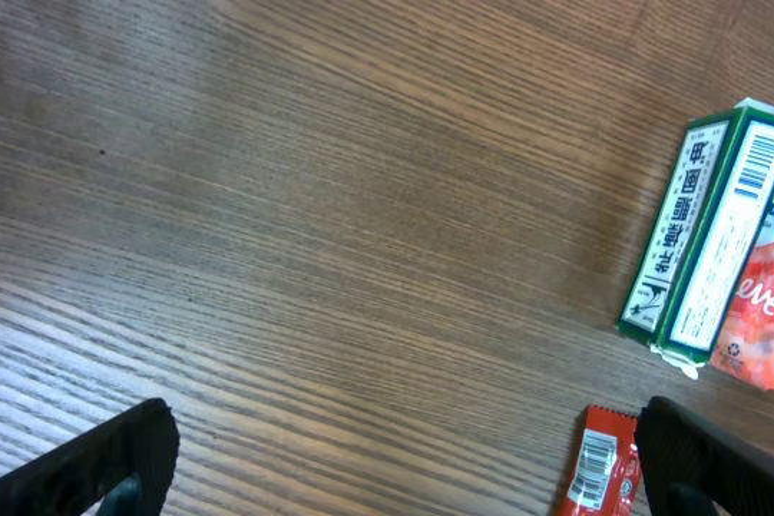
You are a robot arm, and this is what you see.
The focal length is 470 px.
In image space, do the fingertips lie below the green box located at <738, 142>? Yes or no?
yes
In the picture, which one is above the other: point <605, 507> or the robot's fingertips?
the robot's fingertips
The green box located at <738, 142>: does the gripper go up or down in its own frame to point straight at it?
up
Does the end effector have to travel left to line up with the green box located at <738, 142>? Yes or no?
no
